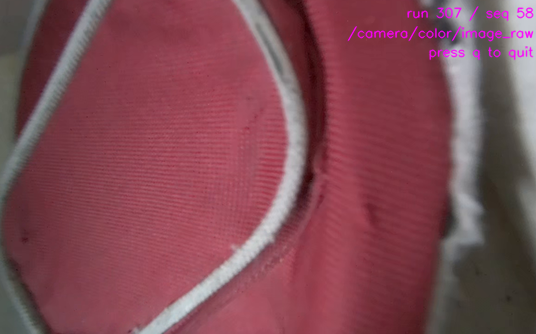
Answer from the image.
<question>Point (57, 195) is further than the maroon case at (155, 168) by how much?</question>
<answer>4.0 cm</answer>
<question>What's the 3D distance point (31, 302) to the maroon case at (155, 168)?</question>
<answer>12.2 cm</answer>
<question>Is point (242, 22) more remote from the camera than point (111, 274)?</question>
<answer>No</answer>
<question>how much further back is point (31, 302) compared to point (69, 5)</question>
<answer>4.1 cm</answer>
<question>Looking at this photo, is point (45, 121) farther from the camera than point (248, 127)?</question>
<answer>Yes</answer>
